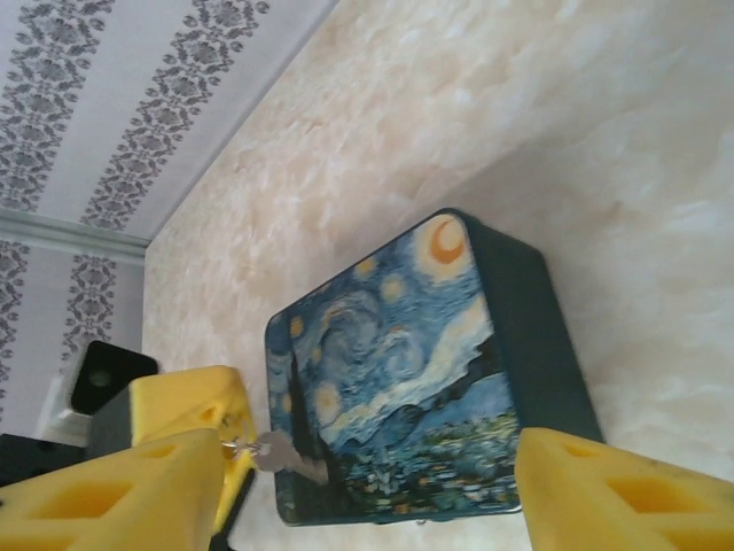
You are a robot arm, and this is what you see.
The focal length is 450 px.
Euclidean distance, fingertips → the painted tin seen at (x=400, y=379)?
12.0 centimeters

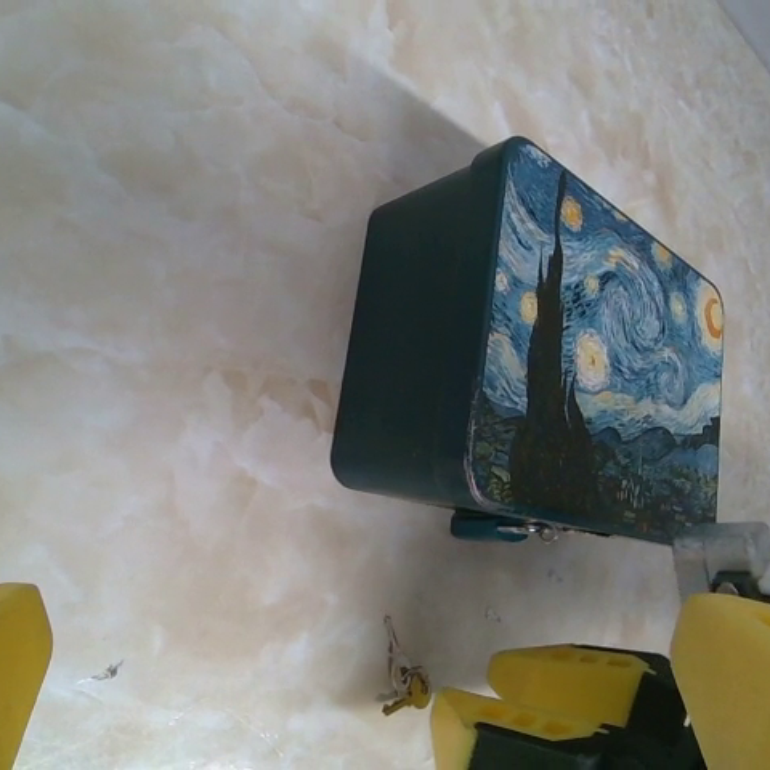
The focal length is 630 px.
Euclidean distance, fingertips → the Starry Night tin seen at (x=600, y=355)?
17.8 centimeters

